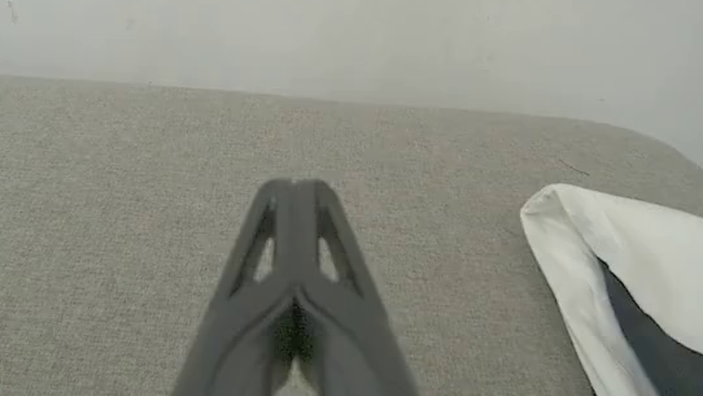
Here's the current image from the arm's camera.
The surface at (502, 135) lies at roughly 47.0 cm from the camera.
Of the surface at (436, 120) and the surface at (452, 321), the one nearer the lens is the surface at (452, 321).
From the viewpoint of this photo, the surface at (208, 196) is 34.4 cm away.
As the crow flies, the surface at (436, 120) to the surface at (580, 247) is 16.7 cm.
